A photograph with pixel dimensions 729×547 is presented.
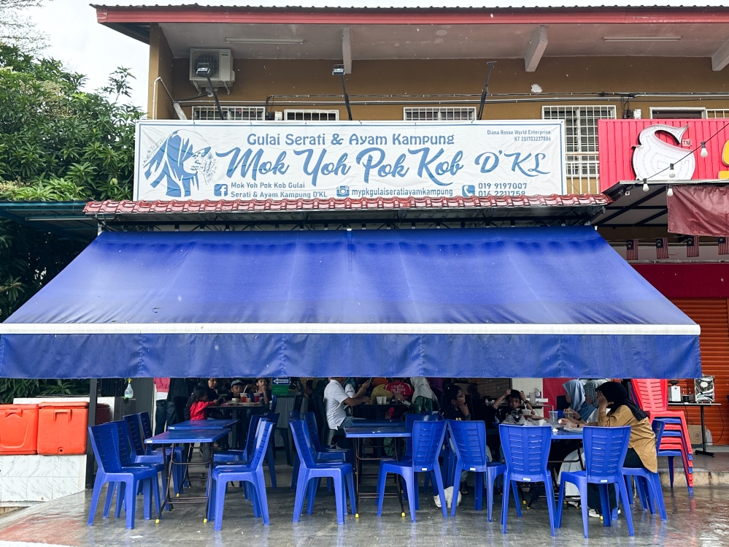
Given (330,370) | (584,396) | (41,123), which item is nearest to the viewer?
(330,370)

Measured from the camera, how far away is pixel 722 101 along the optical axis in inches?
534

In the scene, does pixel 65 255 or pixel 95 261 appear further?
pixel 65 255

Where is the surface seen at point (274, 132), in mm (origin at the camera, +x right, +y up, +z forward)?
(-1382, 2151, 10507)

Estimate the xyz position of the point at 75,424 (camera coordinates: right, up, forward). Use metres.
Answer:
(-4.07, -2.13, 9.69)

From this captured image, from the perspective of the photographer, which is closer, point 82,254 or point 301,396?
point 82,254

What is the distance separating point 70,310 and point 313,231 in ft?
11.2

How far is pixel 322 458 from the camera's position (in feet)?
29.2

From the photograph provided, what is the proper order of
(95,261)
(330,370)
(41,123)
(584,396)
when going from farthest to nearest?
(41,123) > (584,396) > (95,261) > (330,370)

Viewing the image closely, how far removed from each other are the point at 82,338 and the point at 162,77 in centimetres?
698

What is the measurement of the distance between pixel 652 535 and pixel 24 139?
13.0 m

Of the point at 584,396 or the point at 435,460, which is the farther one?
the point at 584,396

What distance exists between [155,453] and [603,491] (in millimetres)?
5720

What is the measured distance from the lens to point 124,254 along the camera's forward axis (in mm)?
9444

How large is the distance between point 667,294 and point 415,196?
5.98 metres

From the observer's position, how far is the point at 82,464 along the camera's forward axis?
9.64 m

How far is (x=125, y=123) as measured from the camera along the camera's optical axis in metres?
14.9

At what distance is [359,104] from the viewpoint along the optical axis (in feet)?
44.7

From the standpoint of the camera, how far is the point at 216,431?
8.48 m

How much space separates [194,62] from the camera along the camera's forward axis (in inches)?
529

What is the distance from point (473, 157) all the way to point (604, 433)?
4.67 metres

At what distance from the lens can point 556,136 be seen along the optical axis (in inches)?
409

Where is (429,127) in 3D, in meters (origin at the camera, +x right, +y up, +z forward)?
(0.99, 2.22, 10.46)
